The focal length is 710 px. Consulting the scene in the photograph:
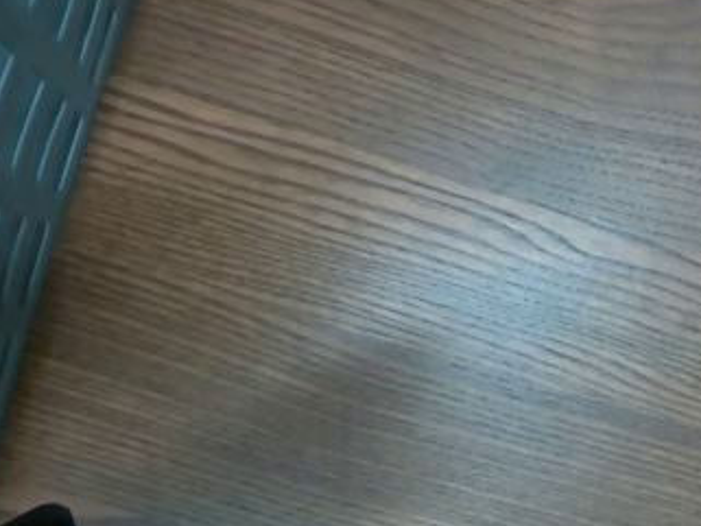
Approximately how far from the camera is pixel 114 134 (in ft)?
0.960

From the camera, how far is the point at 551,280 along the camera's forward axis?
28.8cm

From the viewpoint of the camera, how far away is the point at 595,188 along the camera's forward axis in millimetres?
290

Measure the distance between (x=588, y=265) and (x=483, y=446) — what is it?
0.087 metres

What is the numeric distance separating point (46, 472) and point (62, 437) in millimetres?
15

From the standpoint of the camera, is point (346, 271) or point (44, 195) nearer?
point (44, 195)

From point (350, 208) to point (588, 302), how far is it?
106 millimetres

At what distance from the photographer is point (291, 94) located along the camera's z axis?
0.293 meters

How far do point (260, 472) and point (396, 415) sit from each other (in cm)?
5.8

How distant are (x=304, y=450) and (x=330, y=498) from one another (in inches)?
0.87

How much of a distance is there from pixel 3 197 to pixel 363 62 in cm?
14.9

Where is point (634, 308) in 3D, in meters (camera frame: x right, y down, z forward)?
(0.120, 0.019, 0.287)

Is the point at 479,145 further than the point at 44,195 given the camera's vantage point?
Yes

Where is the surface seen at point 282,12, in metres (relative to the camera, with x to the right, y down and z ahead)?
(-0.026, -0.100, 0.294)

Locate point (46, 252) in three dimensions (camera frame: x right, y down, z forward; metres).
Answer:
(-0.105, -0.003, 0.262)

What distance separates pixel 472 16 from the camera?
29.4cm

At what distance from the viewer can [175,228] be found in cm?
29.0

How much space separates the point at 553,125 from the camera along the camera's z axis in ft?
0.955

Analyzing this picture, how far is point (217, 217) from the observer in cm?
29.0

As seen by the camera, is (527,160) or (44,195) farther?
(527,160)

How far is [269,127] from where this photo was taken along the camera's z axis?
0.958ft
